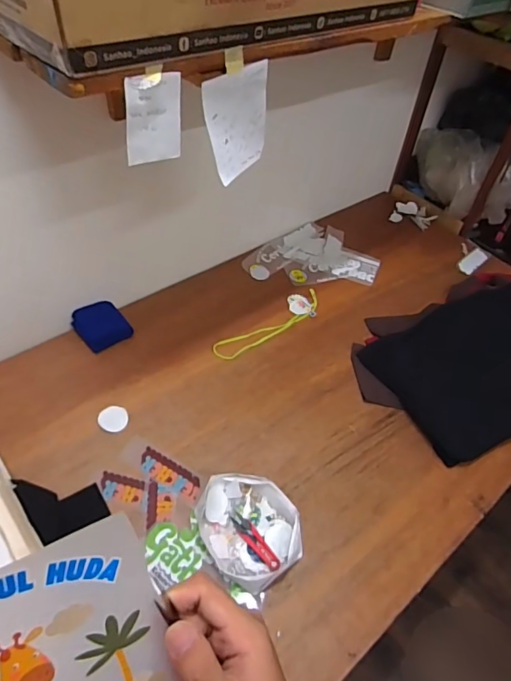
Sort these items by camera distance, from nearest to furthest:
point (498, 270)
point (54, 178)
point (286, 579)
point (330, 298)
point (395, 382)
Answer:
1. point (286, 579)
2. point (54, 178)
3. point (395, 382)
4. point (330, 298)
5. point (498, 270)

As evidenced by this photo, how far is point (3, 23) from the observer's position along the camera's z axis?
1.873 feet

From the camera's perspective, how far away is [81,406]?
3.268 ft

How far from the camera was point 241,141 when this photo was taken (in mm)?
705

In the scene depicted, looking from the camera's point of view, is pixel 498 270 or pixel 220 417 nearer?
pixel 220 417

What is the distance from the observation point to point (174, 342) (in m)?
1.139

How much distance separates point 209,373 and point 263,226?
21.14 inches

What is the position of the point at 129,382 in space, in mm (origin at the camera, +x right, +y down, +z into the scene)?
(-284, 95, 1045)

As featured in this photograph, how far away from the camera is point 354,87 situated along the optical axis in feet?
4.246

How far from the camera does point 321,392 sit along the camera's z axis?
1.075 meters

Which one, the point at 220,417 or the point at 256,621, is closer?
the point at 256,621

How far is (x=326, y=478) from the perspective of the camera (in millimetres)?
938

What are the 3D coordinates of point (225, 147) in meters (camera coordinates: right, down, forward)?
(-0.045, -0.286, 0.687)

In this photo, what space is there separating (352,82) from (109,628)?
139.1cm

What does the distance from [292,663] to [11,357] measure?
859 mm

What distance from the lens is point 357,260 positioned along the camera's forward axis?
1407 mm

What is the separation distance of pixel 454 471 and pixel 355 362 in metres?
0.328

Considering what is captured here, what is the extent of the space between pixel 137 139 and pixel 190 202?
607mm

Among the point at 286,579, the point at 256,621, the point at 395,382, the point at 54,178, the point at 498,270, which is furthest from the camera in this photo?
the point at 498,270

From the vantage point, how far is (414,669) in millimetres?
1467

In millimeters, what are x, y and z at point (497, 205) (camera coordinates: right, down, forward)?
(768, -430, 1471)

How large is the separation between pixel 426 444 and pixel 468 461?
0.089 m

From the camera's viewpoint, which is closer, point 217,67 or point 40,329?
point 217,67
